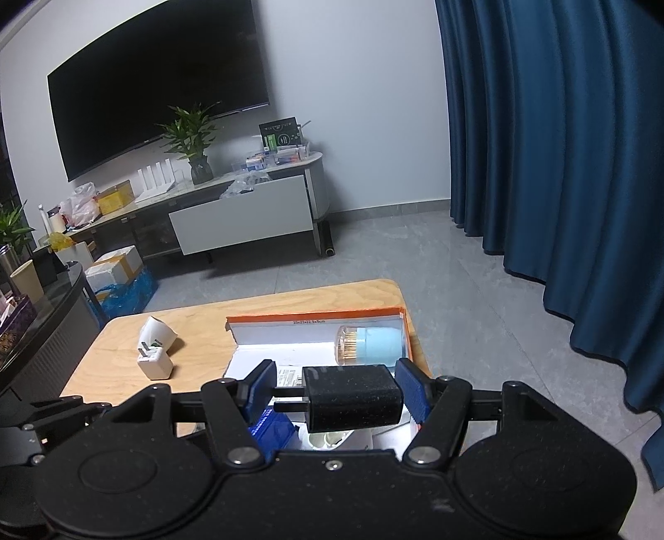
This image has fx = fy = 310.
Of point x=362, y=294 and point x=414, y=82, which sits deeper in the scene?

point x=414, y=82

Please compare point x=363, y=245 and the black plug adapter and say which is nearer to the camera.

black plug adapter

